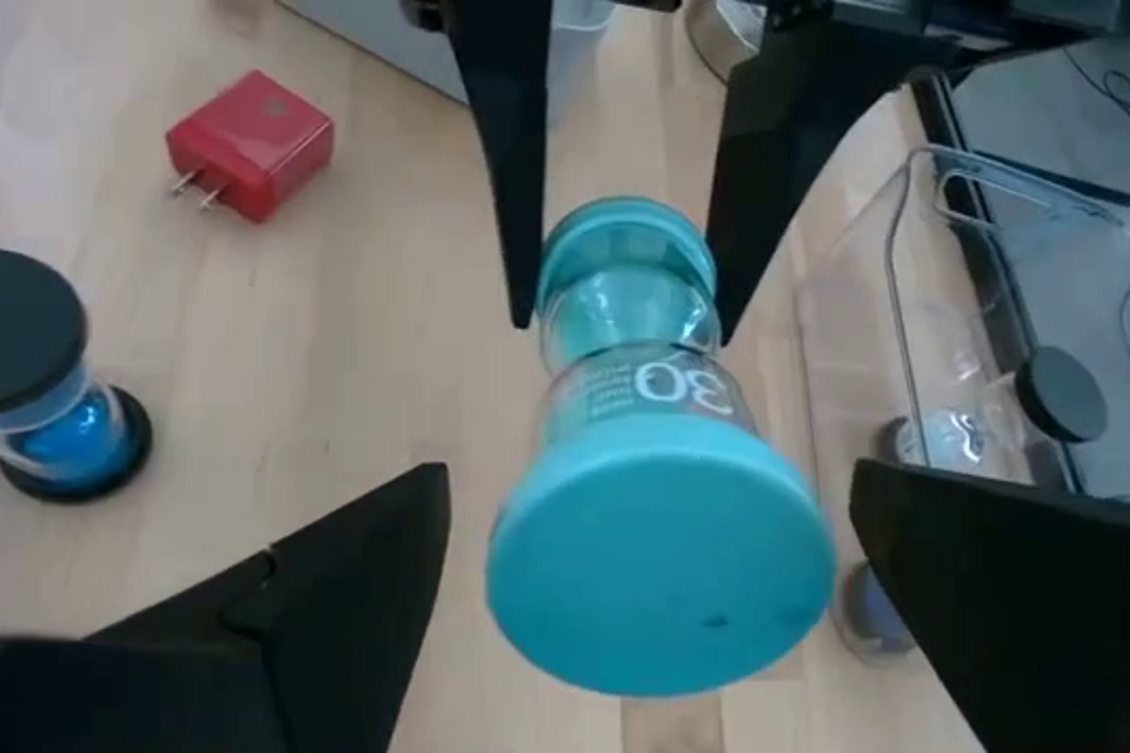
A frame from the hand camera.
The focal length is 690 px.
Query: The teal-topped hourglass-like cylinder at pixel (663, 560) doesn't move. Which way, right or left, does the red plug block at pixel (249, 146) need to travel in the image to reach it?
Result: right
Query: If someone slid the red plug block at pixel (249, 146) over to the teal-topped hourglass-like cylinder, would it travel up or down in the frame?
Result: down
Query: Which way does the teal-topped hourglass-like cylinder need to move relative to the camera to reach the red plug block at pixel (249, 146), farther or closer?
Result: farther
